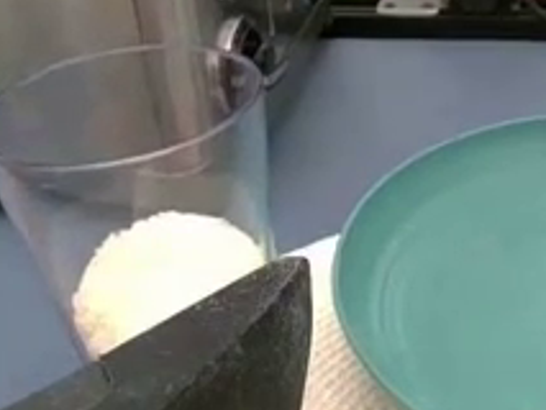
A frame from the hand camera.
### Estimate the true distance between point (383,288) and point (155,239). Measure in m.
0.147 m

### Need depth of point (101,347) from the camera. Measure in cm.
29.2 cm

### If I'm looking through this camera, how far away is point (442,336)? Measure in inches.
14.2 in

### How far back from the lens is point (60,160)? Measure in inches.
11.8 in

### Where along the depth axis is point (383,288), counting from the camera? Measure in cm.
37.6 cm

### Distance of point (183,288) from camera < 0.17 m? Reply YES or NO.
NO

